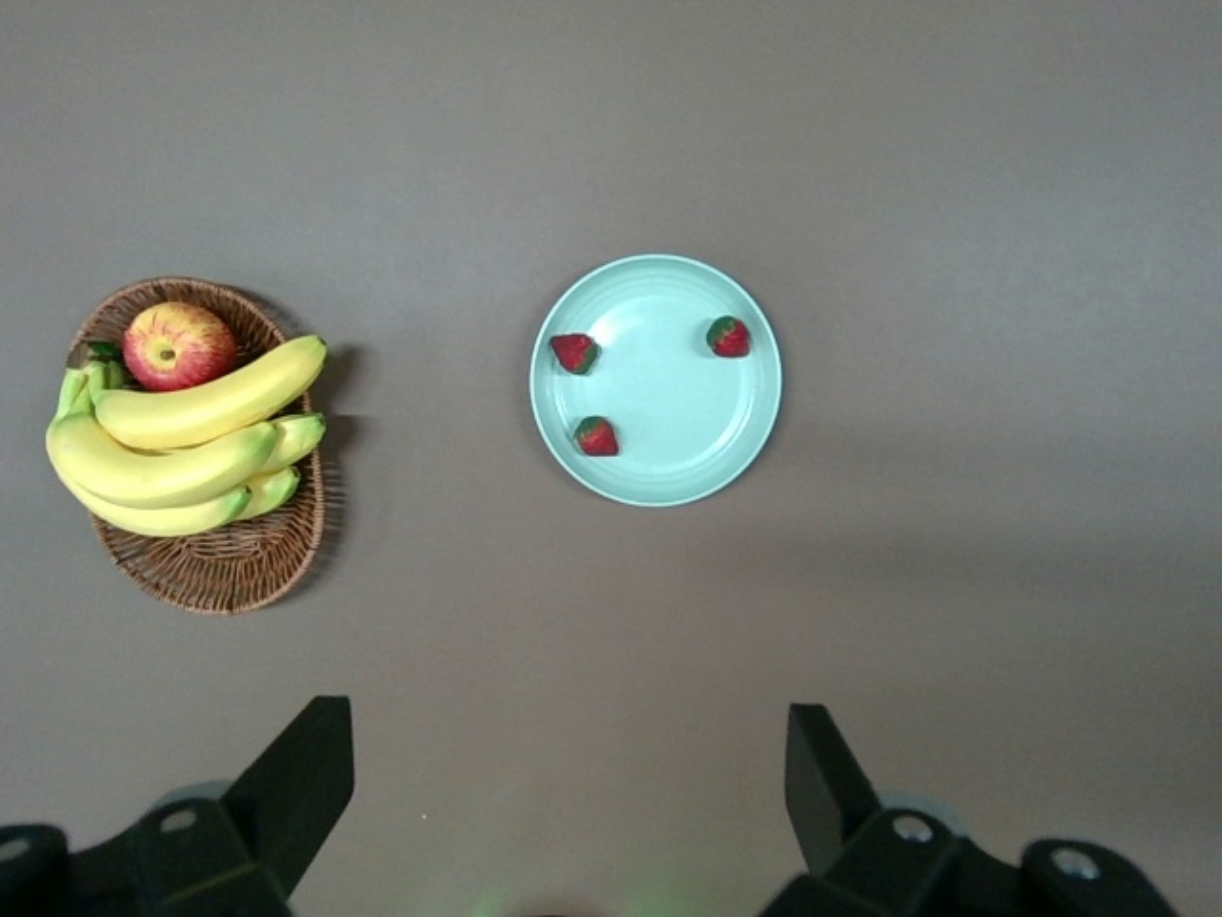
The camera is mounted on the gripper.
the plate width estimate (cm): 20
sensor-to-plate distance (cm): 61
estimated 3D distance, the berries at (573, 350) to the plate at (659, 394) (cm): 8
